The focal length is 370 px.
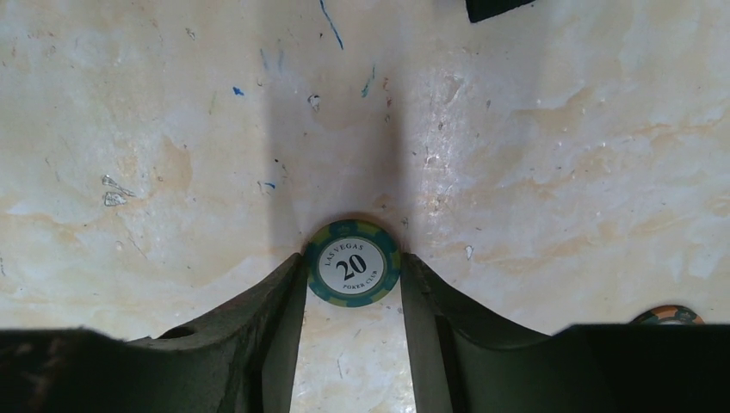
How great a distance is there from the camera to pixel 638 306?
167 mm

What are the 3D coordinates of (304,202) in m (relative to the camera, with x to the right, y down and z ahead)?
(-0.023, -0.002, 0.142)

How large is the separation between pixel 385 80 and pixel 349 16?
0.023 m

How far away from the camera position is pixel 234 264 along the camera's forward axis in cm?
15.1

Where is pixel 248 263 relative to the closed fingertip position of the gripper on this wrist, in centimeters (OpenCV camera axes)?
(-4.4, 0.2, 0.2)

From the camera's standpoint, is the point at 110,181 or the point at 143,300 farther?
the point at 143,300

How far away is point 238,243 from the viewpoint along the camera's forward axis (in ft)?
0.483

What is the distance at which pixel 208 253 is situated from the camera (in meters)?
0.148

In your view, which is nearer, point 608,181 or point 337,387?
point 608,181

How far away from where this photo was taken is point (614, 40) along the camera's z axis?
12.4 cm

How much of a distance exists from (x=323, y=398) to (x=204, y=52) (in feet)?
0.524

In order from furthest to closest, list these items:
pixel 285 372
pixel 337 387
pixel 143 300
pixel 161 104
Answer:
1. pixel 337 387
2. pixel 143 300
3. pixel 161 104
4. pixel 285 372

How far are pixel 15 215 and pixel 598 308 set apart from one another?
9.60 inches

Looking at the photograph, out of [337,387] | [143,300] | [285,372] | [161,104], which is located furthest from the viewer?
[337,387]

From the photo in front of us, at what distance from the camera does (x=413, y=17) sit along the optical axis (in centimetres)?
11.9

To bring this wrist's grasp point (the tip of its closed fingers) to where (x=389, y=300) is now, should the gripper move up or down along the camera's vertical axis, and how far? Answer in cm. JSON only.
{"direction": "down", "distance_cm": 1.9}

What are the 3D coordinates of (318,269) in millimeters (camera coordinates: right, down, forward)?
(-18, 24, 146)

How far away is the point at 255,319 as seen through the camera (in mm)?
81

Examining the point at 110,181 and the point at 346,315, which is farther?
the point at 346,315

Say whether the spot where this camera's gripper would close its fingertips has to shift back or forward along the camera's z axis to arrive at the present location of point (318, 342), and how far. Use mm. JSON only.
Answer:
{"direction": "forward", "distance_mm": 19}

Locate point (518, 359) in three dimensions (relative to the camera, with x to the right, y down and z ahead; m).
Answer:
(0.018, 0.018, 0.044)

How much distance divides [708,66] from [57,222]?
24.4cm

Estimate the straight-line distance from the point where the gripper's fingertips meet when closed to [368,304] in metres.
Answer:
0.021

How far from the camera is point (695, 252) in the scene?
0.157 meters

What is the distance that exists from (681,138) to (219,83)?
0.168 m

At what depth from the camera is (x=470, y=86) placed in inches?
5.02

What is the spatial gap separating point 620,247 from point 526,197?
50mm
